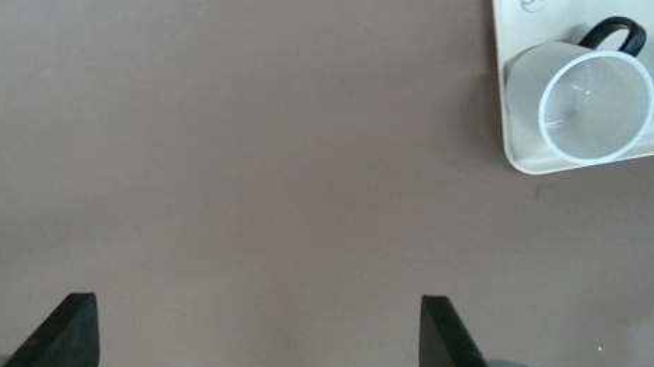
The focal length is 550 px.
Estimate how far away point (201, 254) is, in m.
0.571
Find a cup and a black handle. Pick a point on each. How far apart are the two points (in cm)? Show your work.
Cup: at (581, 99), depth ≈ 52.7 cm
Black handle: at (606, 27), depth ≈ 47.9 cm
Gap in the image plane ≈ 6.2 cm
Depth gap = 52.7 − 47.9 = 4.8 cm
Distance = √(gap in the image plane² + depth gap²) = √(6.2² + 4.8²) = 7.8 cm
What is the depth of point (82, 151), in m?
0.540
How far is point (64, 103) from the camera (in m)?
0.526
